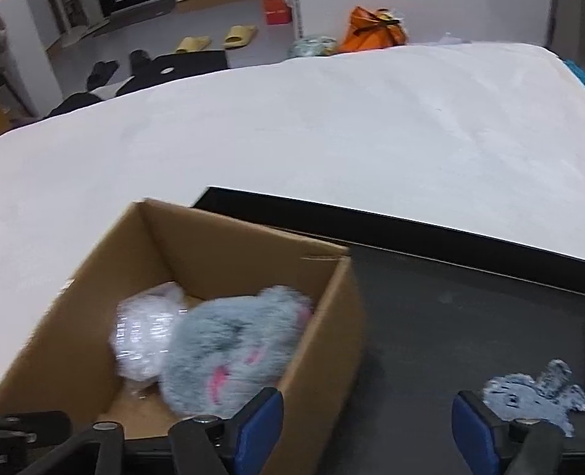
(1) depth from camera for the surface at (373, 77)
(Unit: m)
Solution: 0.565 m
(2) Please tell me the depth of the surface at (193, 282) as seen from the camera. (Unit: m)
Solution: 0.314 m
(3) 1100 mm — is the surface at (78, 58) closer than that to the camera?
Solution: Nope
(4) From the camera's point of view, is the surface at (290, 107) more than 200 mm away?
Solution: Yep
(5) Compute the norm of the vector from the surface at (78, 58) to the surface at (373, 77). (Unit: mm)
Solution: 2504 mm
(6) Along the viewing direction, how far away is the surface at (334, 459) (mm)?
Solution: 248 mm
